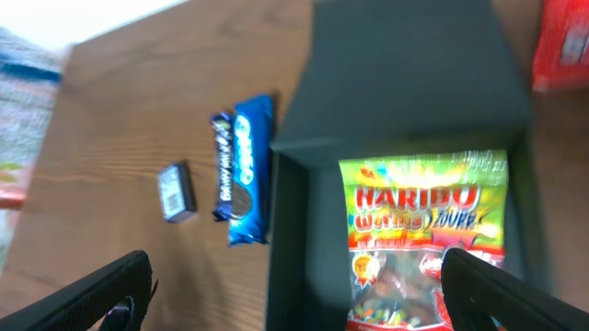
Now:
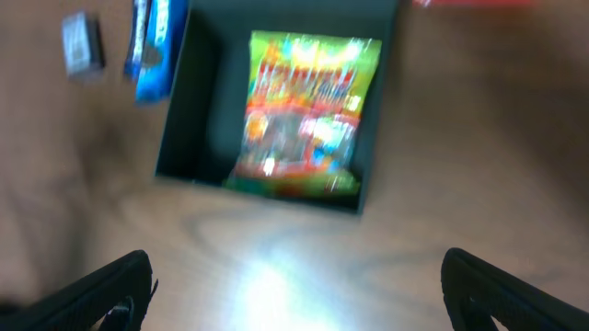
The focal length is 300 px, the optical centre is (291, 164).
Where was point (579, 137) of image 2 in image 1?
out of view
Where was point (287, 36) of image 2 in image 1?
[381, 161]
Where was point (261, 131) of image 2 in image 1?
[373, 276]
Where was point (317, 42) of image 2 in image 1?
[418, 162]
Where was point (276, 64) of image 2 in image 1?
[375, 194]
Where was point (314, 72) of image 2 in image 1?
[423, 197]
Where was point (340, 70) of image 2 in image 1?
[457, 192]
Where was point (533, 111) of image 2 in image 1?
out of view
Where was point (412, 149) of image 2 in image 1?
out of view
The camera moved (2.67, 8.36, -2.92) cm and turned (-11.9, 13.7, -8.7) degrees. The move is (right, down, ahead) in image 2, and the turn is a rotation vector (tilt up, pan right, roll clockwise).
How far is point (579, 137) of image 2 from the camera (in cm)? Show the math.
In image 1: out of view, so can't triangulate
Depth ≈ 28.3 cm
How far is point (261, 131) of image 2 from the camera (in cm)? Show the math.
In image 1: (373, 276)
Lens distortion: small
Without the rotation = (373, 276) rotated by (11.9, -13.7, 8.7) degrees = (285, 212)
Parallax in y = 212 - 131 = 81 px
Pixels from centre = 212 - 164 = 48 px
Depth = (focal length · move down - pixels from centre · move ahead) / parallax = (300 · 8.36 - 48 · (-2.92)) / 81 = (2508 - (-140.16)) / 81 = 2648.16 / 81 = 32.7 cm
